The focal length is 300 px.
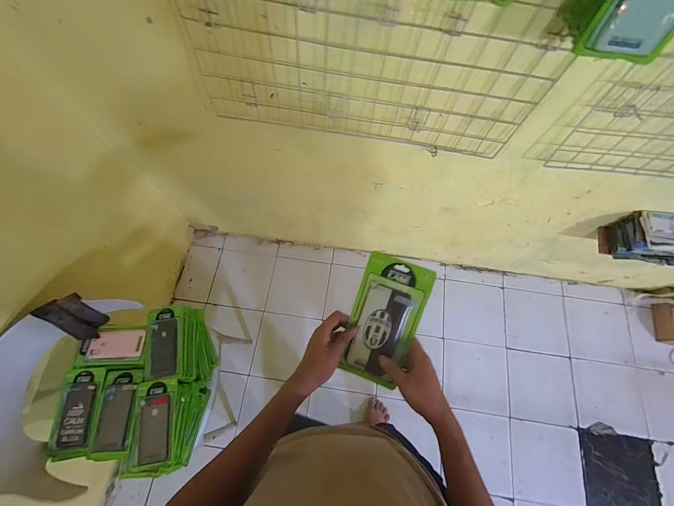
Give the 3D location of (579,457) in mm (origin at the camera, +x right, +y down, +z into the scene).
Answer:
(1008, 851, 1247)

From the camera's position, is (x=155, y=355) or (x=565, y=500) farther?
(x=565, y=500)

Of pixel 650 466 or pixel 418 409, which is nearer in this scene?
pixel 418 409

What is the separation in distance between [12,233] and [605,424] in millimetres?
2189

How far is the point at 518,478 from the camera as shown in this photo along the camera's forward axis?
123.2cm

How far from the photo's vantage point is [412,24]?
540mm

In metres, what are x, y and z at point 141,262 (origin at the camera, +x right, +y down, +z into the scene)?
(-0.800, 0.038, 1.231)

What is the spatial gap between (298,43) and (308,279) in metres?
1.060

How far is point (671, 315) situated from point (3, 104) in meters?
2.504

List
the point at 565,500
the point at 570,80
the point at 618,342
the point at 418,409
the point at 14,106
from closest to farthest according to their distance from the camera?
1. the point at 418,409
2. the point at 570,80
3. the point at 14,106
4. the point at 565,500
5. the point at 618,342

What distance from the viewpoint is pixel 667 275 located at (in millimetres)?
1349

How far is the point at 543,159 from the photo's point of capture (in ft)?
2.552

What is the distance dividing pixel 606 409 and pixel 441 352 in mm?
746

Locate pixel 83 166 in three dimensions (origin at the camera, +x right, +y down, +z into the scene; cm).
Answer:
(-80.3, -27.3, 95.0)

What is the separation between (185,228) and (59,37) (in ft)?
2.686

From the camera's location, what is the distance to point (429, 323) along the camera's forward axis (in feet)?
4.715

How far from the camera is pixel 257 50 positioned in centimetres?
63.5

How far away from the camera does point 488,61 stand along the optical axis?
576 mm

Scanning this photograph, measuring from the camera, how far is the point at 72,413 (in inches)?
30.71

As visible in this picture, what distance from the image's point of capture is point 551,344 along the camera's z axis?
4.627 ft

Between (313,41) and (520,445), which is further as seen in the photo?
(520,445)

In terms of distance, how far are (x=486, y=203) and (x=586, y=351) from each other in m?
0.994

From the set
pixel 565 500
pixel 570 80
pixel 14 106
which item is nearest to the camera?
pixel 570 80
